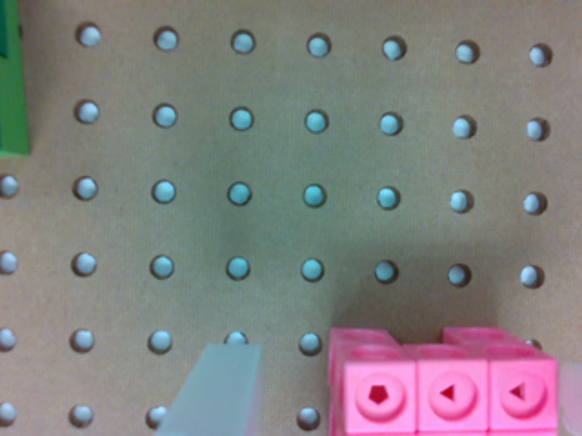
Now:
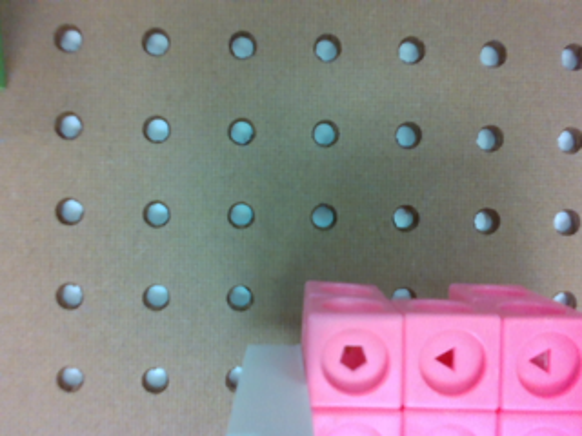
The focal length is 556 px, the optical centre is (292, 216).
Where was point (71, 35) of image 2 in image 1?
[89, 108]
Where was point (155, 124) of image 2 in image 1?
[162, 186]
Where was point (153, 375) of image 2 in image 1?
[156, 413]
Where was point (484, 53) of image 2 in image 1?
[457, 126]
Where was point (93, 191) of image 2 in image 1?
[105, 247]
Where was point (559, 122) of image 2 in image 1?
[524, 187]
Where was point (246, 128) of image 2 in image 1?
[243, 190]
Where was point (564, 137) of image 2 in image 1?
[529, 200]
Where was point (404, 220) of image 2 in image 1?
[385, 273]
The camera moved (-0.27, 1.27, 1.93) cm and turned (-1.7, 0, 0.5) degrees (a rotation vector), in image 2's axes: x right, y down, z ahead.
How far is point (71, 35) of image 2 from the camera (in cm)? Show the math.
Match in image 1: (89, 108)
Lens distortion: small
Without the rotation = (89, 108) rotated by (1.7, 0, -0.5) degrees = (87, 93)
Shift in y = 93 - 35 = 58 px
Pixels from centre = 93 - 216 = -123 px
Depth = (focal length * move down - pixels from centre * move ahead) / shift = (556 * 1.27 - (-123) * 1.93) / 58 = (706.12 - (-237.39)) / 58 = 943.51 / 58 = 16.3 cm
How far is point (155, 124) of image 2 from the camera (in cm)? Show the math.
Match in image 1: (162, 186)
Lens distortion: small
Without the rotation = (162, 186) rotated by (1.7, 0, -0.5) degrees = (161, 171)
Shift in y = 171 - 124 = 47 px
Pixels from centre = 171 - 216 = -45 px
Depth = (focal length * move down - pixels from centre * move ahead) / shift = (556 * 1.27 - (-45) * 1.93) / 47 = (706.12 - (-86.85)) / 47 = 792.97 / 47 = 16.9 cm
